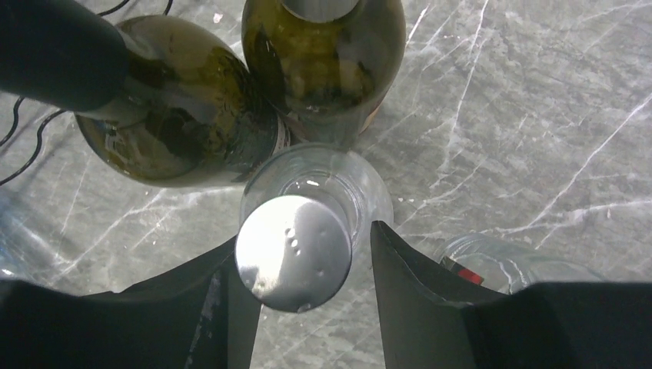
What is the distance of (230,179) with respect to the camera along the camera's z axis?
0.179 meters

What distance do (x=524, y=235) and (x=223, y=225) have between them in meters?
0.300

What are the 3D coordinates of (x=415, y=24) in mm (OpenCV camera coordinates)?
(84, -159, 332)

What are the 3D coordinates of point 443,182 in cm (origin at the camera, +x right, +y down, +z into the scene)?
(11.0, 0.0, 33.0)

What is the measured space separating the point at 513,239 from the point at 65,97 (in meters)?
0.357

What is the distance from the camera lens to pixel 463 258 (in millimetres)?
322

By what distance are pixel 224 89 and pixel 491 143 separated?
281 millimetres

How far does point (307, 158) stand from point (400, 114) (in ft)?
0.592

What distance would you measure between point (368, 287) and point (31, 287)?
31.6 cm

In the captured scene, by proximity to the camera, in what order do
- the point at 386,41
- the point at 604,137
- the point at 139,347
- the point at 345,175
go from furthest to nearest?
the point at 604,137
the point at 345,175
the point at 386,41
the point at 139,347

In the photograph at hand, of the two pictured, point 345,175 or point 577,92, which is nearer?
point 345,175

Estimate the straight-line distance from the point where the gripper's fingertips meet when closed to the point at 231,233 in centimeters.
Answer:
20.8

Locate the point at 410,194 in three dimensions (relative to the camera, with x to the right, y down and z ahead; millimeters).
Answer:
(78, 11, 331)

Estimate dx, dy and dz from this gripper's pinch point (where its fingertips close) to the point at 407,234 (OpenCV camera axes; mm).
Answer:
(81, 32, 181)

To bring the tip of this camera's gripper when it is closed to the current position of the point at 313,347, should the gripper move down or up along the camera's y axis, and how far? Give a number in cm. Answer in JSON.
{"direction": "down", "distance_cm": 14.5}

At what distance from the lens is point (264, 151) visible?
7.29 inches

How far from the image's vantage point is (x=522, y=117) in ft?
1.084

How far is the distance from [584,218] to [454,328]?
0.365 m

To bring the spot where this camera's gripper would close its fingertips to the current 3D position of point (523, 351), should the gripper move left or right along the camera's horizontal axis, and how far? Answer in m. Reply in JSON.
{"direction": "right", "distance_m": 0.026}

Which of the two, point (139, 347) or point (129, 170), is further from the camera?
point (129, 170)

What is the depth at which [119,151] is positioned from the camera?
12.4 cm

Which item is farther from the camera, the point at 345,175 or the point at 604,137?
the point at 604,137

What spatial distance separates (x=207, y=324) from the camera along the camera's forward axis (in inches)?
2.91

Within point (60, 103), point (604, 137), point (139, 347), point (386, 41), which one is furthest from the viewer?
point (604, 137)

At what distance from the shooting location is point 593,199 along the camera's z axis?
32.9 centimetres

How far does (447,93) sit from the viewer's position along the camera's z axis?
0.331 meters

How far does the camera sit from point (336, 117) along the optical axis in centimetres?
15.9
